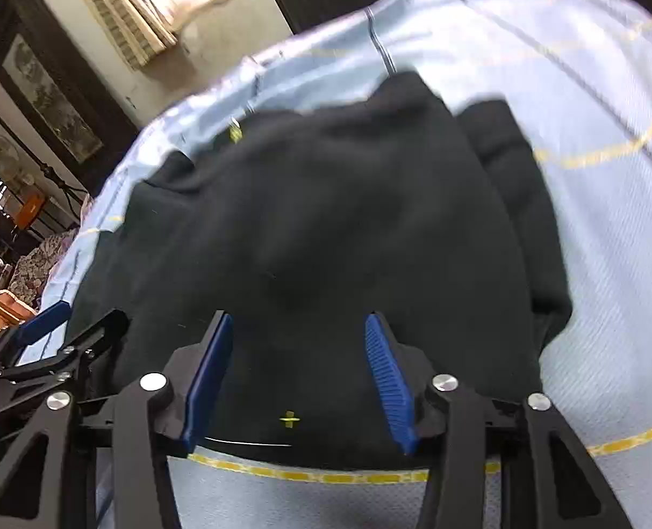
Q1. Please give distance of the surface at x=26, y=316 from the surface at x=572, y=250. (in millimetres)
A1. 1046 mm.

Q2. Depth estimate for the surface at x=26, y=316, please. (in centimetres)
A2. 60.7 cm.

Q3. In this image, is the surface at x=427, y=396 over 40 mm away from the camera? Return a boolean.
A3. True

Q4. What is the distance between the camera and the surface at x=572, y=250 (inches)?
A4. 5.2 in.

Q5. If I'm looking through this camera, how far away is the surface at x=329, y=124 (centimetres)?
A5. 18.6 cm.

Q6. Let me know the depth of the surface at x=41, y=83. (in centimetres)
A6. 103.1 cm.

